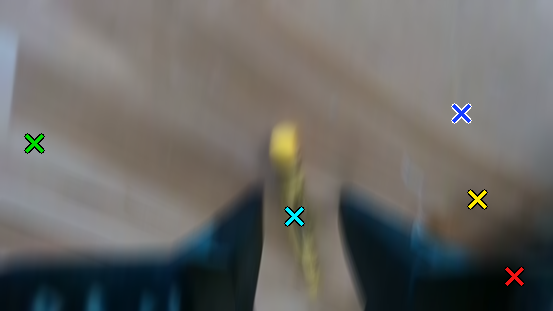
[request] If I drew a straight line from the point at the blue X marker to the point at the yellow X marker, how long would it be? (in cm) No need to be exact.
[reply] The distance is about 4cm.
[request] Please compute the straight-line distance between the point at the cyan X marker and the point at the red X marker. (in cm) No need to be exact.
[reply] About 8cm, straight-line.
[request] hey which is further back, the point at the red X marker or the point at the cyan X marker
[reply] Probably the point at the cyan X marker.
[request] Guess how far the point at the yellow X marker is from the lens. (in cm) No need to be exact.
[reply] Roughly 10cm from the viewpoint.
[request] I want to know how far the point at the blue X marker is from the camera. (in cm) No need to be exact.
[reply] The camera is 9cm from the point at the blue X marker.
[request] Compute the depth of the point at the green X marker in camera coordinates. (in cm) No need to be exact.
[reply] About 10cm from the camera.
